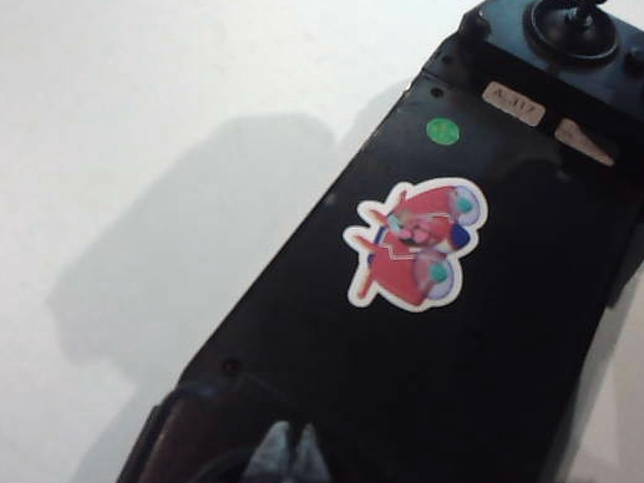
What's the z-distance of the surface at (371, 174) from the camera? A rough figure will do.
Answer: 16 centimetres
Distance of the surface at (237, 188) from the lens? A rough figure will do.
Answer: 17 centimetres
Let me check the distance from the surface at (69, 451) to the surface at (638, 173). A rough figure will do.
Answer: 17 centimetres
